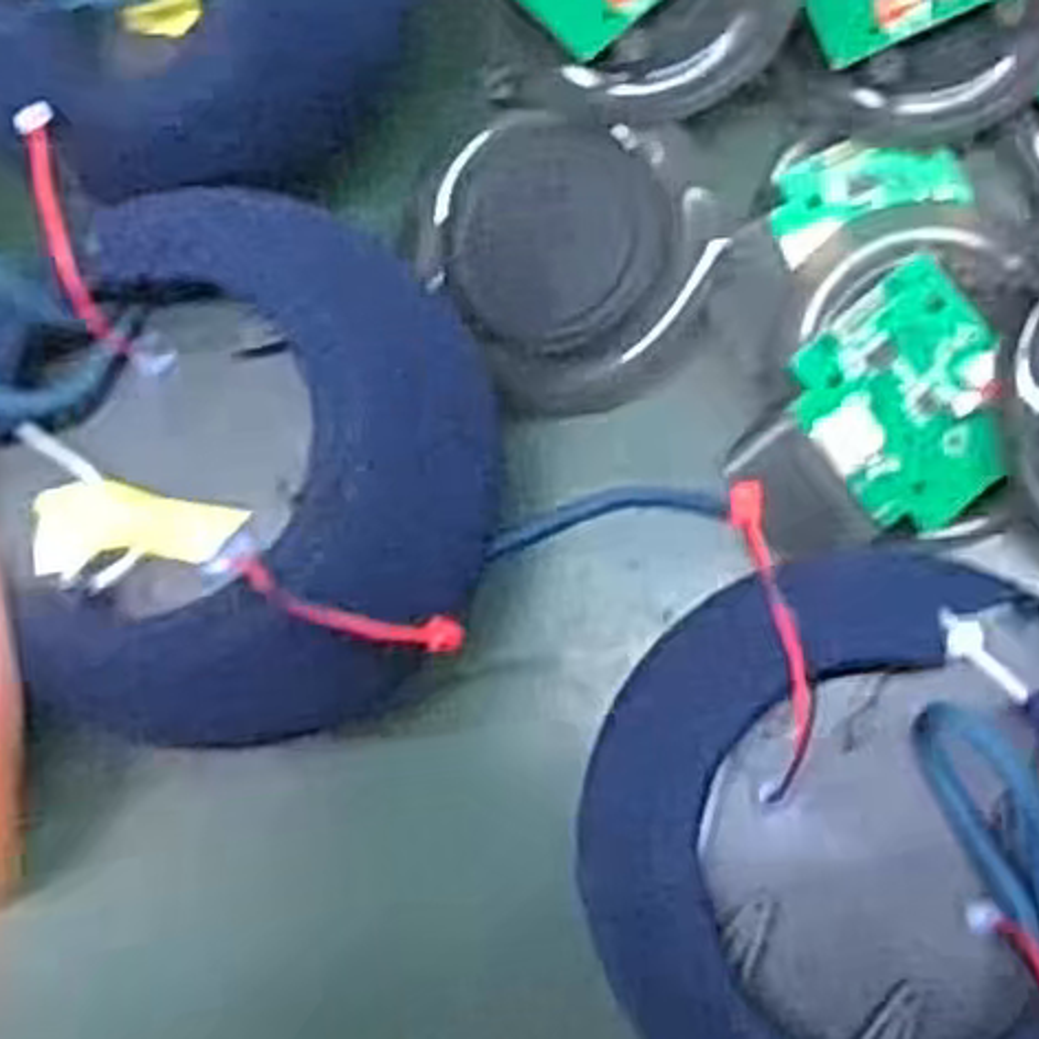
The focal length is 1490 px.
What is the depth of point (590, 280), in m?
0.407
